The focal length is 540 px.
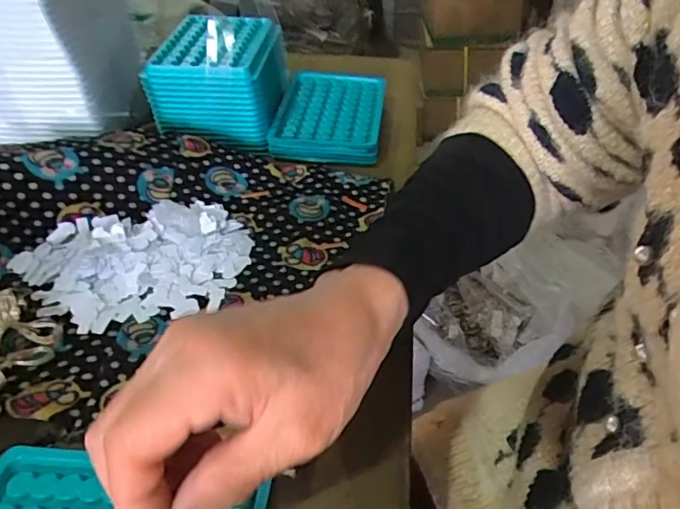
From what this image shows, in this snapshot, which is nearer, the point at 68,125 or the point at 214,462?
the point at 214,462

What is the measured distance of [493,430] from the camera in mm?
368

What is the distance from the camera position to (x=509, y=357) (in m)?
0.971

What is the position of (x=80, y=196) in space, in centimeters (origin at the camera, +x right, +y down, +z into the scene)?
(-18.1, -4.1, 39.5)

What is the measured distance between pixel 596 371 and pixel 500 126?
0.519 feet

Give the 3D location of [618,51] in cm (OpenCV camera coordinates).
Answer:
(13.5, -9.8, 25.2)

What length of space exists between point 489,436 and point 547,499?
0.099m

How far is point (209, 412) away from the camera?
0.184 metres

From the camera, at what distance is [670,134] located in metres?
0.203

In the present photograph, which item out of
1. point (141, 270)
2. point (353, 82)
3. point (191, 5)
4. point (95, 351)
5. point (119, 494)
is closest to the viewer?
point (119, 494)

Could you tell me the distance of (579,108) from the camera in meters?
0.283

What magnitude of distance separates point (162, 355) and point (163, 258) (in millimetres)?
184

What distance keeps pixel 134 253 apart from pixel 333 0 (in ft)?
5.073

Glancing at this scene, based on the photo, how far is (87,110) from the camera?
1.465 ft

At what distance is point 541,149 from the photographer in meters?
0.311

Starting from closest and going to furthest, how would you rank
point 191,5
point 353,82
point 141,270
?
point 141,270
point 353,82
point 191,5

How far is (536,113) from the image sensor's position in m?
0.303

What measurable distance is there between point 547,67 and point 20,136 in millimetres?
416

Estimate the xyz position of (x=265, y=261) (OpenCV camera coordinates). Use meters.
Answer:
(-0.051, 0.005, 0.379)

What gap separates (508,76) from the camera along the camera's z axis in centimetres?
32.1

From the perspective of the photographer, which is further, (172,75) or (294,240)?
(172,75)

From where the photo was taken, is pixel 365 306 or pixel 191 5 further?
pixel 191 5

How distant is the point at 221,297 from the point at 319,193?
0.123 meters
